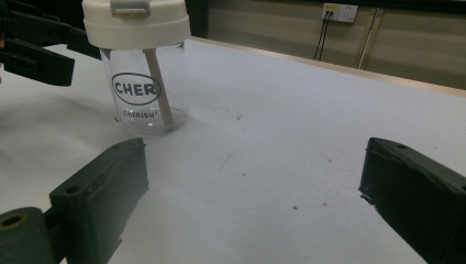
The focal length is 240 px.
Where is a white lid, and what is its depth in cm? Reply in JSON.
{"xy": [129, 24], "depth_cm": 17.5}
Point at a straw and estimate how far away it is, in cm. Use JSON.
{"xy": [151, 57], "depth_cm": 19.3}
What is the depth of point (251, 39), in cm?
157.2
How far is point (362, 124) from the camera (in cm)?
25.8
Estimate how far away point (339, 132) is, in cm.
24.4
